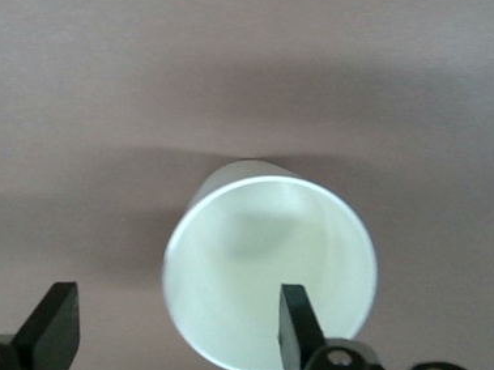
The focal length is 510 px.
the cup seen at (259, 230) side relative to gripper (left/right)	Right.
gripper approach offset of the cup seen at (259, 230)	0.100 m.
